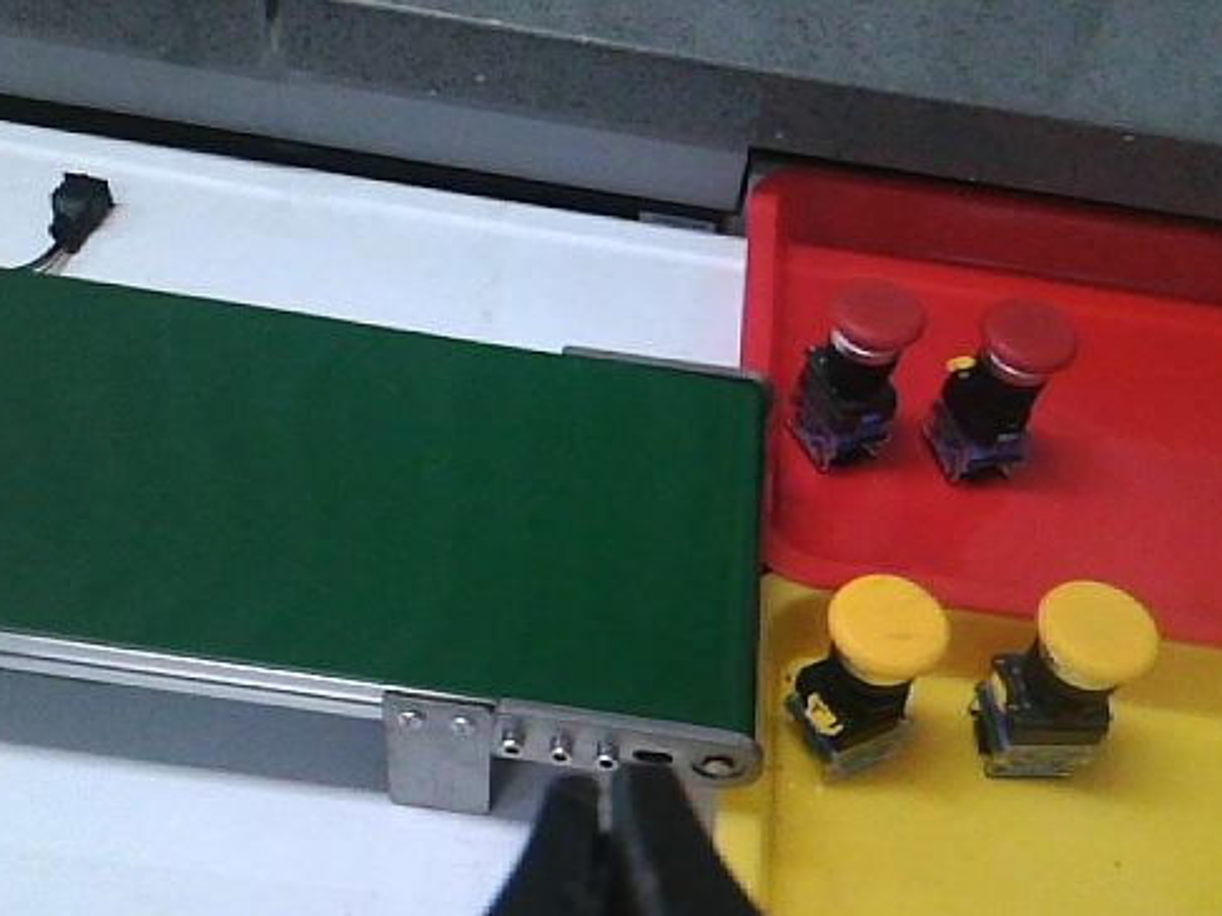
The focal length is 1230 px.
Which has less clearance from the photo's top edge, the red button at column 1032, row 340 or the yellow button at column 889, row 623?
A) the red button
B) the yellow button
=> A
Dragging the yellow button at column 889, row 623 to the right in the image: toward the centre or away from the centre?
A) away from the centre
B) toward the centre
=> A
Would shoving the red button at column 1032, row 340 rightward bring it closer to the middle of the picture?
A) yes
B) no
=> B
